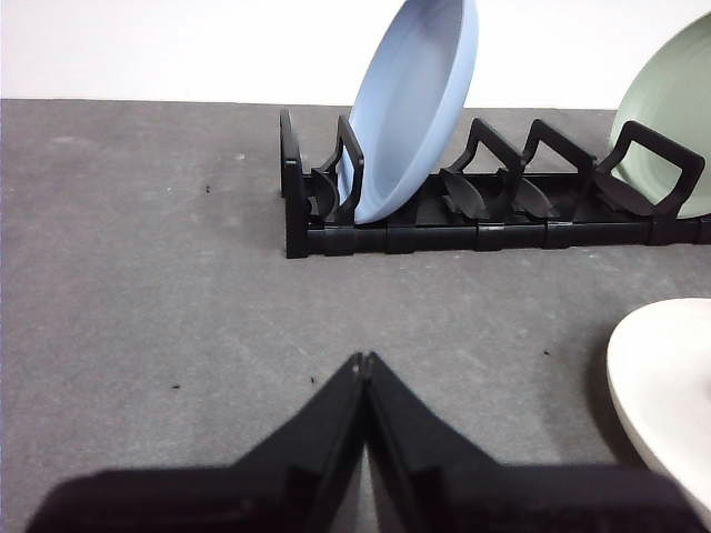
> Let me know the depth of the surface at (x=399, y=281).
About 36.5 cm from the camera.
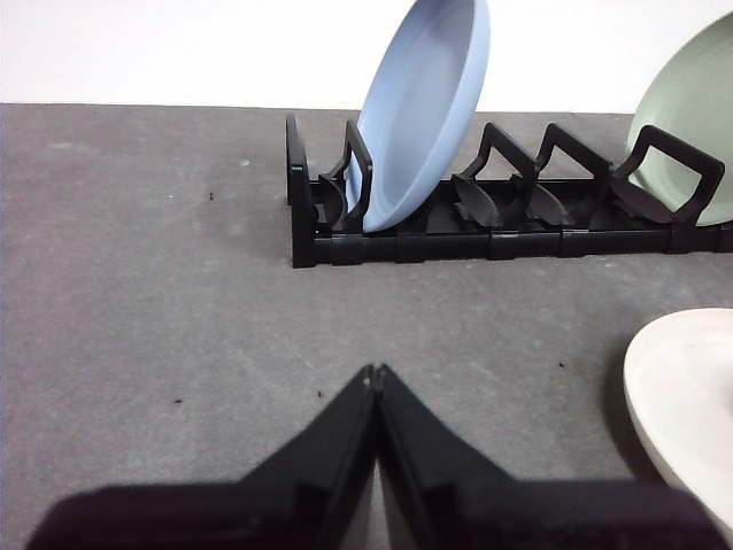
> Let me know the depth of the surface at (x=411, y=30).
About 43.2 cm from the camera.
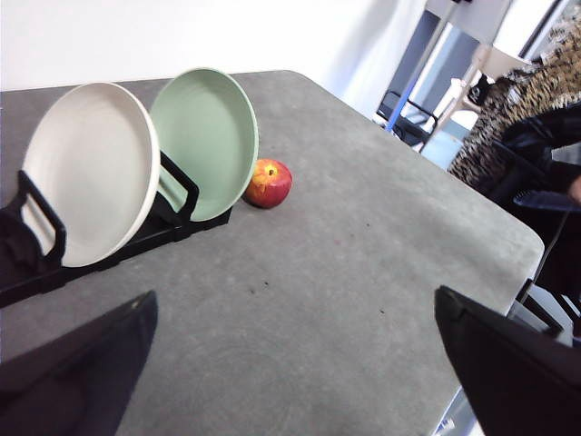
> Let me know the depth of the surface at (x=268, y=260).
About 56.9 cm from the camera.
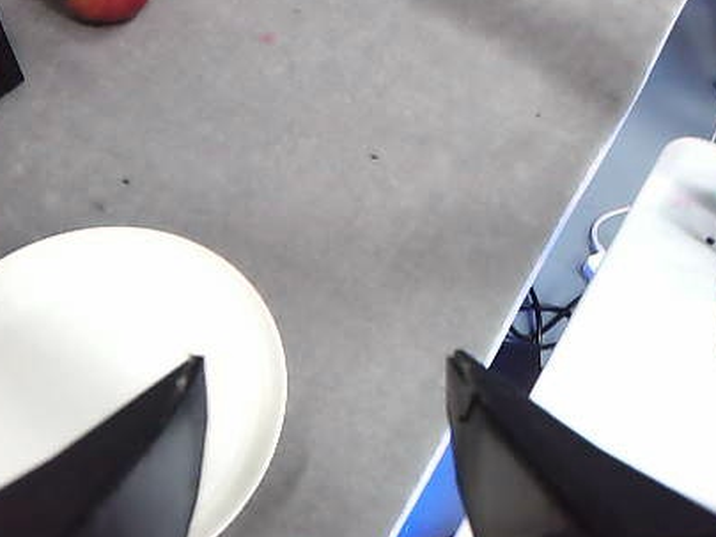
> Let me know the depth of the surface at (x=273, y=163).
About 53.5 cm from the camera.
